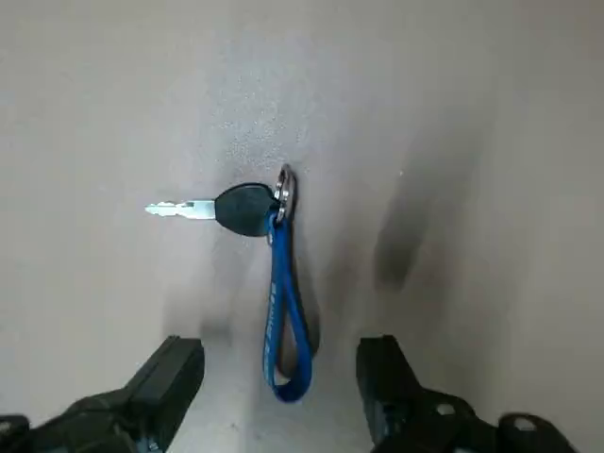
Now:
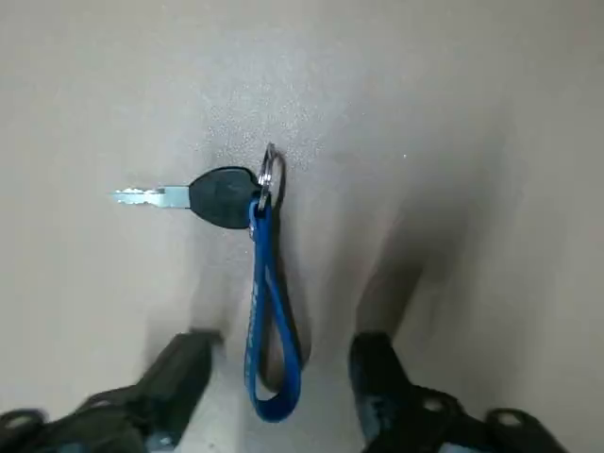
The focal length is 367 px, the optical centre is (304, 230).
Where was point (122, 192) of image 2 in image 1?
[156, 205]
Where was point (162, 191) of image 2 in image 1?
[191, 204]
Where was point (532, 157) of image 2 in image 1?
[511, 170]
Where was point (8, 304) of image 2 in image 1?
[51, 303]
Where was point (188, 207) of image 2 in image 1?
[214, 218]
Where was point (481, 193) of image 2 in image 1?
[467, 202]
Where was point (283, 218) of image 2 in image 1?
[295, 226]
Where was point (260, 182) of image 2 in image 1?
[277, 197]
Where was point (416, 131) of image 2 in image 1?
[410, 148]
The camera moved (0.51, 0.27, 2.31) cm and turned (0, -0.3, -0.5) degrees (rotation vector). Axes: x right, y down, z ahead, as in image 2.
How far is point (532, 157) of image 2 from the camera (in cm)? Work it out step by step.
Same point in image 1: (511, 170)
Lens distortion: small
Corrected for the turn = (511, 170) rotated by (0, 0.3, 0.5) degrees = (514, 172)
Disparity in x = 514 - 532 = -18 px
Pixels from centre = 514 - 304 = 210 px
Depth = (focal length · move right - pixels from centre · move ahead) / disparity = (367 · 0.51 - 210 · 2.31) / (-18) = (187.17 - 485.1) / (-18) = -297.93 / (-18) = 16.6 cm
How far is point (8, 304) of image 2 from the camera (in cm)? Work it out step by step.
Same point in image 1: (51, 303)
Lens distortion: small
Corrected for the turn = (51, 303) rotated by (0, 0.3, 0.5) degrees = (53, 301)
Disparity in x = 53 - 8 = 45 px
Pixels from centre = 53 - 304 = -251 px
Depth = (focal length · move right - pixels from centre · move ahead) / disparity = (367 · 0.51 - (-251) · 2.31) / 45 = (187.17 - (-579.81)) / 45 = 766.98 / 45 = 17.0 cm
